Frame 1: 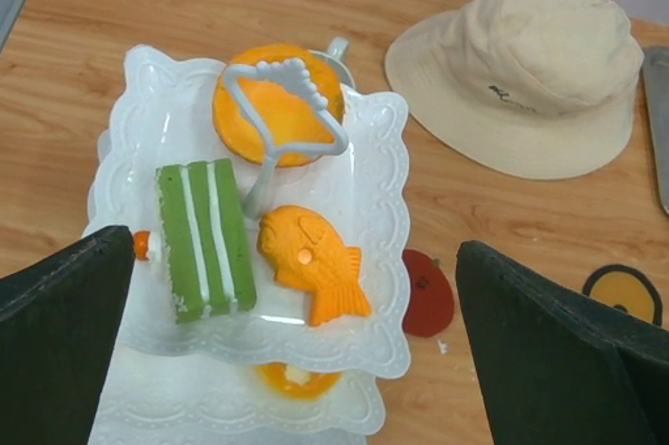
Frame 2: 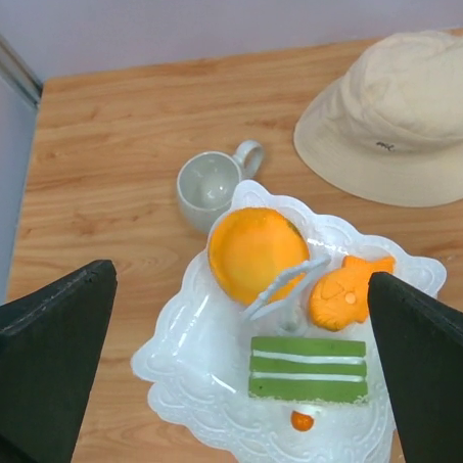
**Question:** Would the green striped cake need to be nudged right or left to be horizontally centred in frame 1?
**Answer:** Right.

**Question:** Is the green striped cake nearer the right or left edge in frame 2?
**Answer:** Right.

